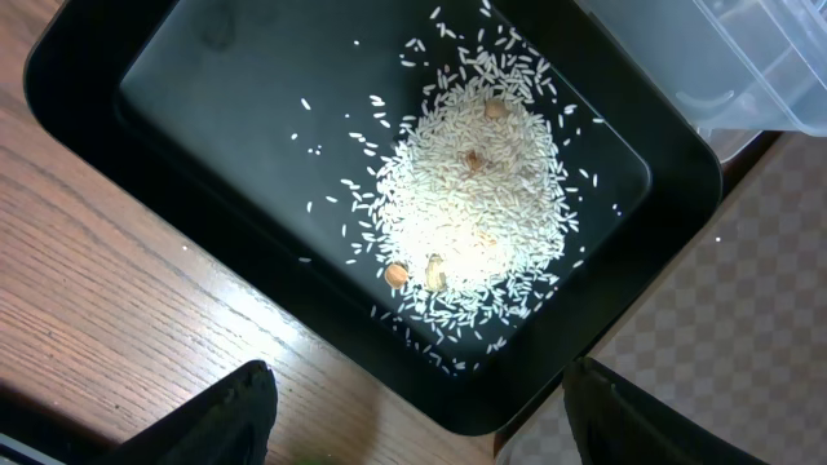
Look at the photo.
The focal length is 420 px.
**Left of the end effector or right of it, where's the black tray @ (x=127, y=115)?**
left

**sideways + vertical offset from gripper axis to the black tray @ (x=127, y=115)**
147 mm to the left, 33 mm up

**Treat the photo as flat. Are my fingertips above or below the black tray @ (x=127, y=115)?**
below

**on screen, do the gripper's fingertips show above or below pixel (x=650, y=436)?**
above

